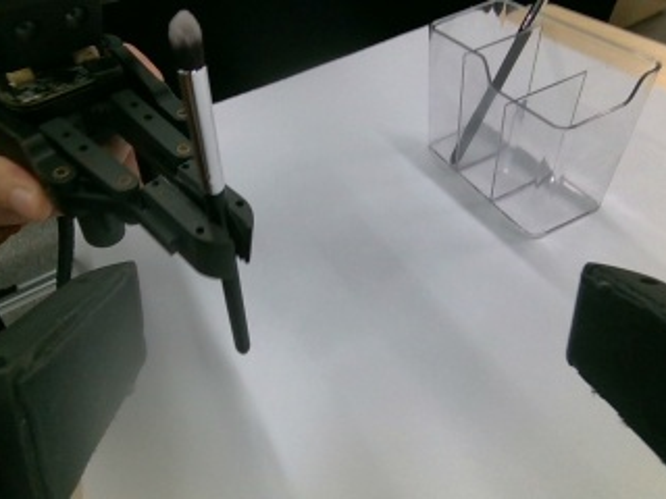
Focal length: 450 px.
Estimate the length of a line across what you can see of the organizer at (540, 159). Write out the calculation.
True size ≈ 13.3 cm
Edges: (429, 77), (618, 158)
Size in the image = √((618 − 429)² + (158 − 77)²) = 206 px
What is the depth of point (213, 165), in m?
0.138
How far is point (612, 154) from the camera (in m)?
0.263
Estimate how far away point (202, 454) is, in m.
0.237
